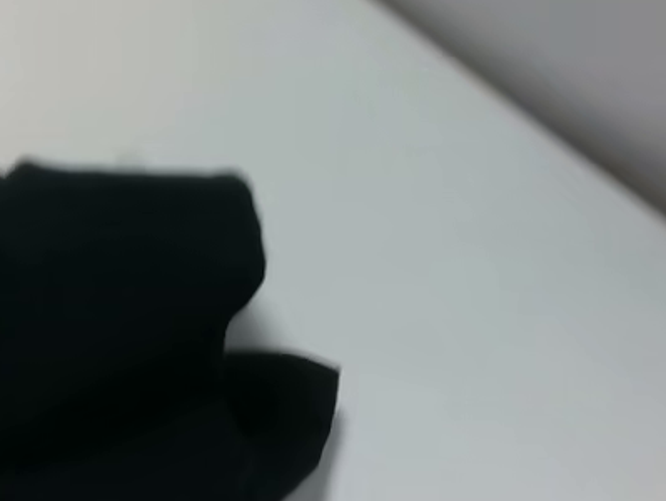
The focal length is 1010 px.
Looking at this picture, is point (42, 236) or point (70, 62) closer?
point (42, 236)

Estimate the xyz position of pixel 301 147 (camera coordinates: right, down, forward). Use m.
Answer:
(-0.015, -0.048, 0.478)

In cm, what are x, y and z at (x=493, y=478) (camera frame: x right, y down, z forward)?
(7.2, 10.3, 46.0)

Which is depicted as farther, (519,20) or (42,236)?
(519,20)

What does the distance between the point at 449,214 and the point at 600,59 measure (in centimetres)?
10.7

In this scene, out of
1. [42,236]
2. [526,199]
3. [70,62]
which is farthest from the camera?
[526,199]

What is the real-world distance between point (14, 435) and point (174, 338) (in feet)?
0.193

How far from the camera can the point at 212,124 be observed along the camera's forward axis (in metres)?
0.461

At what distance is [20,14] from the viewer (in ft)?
1.438

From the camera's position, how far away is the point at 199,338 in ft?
1.135

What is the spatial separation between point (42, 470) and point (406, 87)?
272 mm

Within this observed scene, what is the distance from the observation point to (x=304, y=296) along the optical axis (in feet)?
1.477

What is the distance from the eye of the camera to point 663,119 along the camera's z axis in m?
0.524

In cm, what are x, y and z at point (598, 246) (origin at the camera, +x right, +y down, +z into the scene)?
(14.1, -0.2, 54.0)

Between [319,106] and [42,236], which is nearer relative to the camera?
[42,236]

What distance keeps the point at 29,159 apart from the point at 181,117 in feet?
0.234

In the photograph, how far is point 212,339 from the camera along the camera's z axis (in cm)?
35.6

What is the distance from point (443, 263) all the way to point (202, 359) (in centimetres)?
16.7

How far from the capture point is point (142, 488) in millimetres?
350

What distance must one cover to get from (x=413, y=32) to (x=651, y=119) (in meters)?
0.131

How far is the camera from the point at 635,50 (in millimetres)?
490

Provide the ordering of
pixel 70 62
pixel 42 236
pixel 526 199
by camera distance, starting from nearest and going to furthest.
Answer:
1. pixel 42 236
2. pixel 70 62
3. pixel 526 199

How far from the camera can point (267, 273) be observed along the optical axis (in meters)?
0.447
